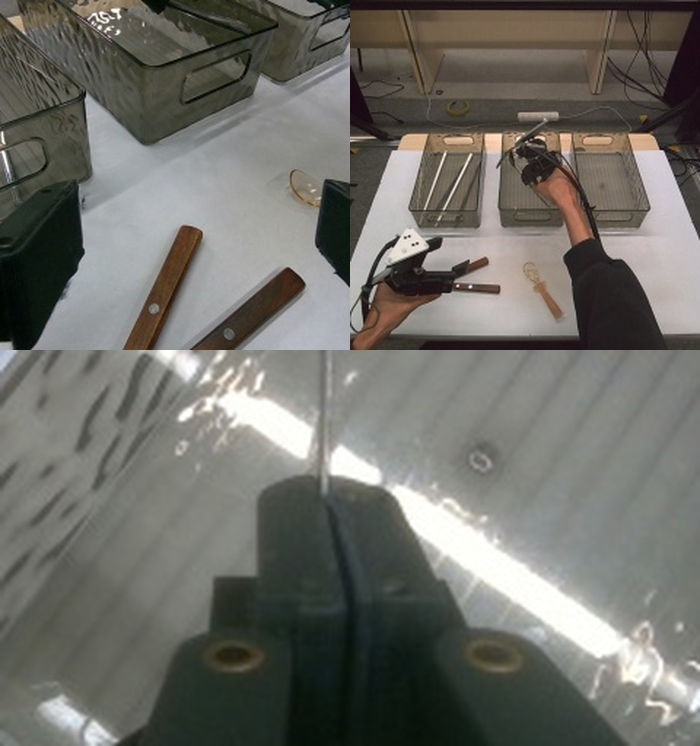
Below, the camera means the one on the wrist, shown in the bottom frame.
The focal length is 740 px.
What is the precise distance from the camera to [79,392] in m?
0.14

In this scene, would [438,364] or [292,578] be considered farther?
[438,364]

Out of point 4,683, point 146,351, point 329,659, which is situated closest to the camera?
point 329,659

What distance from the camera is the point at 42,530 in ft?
0.53

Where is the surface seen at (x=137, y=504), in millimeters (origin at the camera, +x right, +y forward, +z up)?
(-56, 187, 11)

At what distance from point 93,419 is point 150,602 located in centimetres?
5.3

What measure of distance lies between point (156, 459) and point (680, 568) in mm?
135

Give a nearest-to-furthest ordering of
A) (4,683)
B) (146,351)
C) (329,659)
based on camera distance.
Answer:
(329,659), (146,351), (4,683)

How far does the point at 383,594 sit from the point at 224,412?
12.3 centimetres

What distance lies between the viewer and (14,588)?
16.9cm

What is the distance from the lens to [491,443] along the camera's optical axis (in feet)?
0.64

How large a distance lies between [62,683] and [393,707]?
0.13 m

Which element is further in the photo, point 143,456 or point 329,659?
point 143,456

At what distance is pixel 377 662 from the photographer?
3.16 inches

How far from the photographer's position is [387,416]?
0.633ft

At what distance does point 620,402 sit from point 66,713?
0.533 ft

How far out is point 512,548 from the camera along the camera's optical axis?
19.2 cm

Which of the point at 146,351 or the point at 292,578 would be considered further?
the point at 146,351

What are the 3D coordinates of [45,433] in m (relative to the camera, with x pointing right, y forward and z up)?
(-0.059, 0.136, 0.022)

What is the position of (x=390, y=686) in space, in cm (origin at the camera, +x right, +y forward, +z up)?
(0.4, 8.1, -1.5)

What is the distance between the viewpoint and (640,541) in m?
0.20

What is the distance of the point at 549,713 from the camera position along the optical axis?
0.214 feet

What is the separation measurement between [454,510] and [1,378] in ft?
0.38
